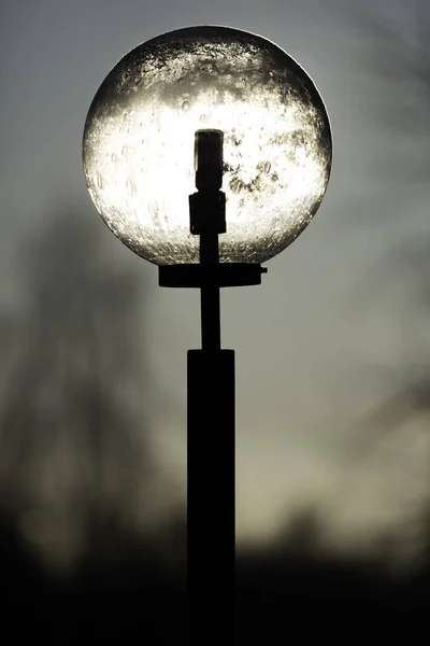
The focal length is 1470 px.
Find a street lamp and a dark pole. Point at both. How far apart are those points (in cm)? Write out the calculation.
Street lamp: pixel (208, 224), depth ≈ 173.1 cm
Dark pole: pixel (209, 419), depth ≈ 177.3 cm
Offset in the image plane ≈ 23.1 cm
Depth offset = 177.3 − 173.1 = 4.2 cm
Distance = √(offset in the image plane² + depth offset²) = √(23.1² + 4.2²) = 23.5 cm
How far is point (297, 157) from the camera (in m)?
1.758
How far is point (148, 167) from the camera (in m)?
1.735
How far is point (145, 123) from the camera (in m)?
1.735
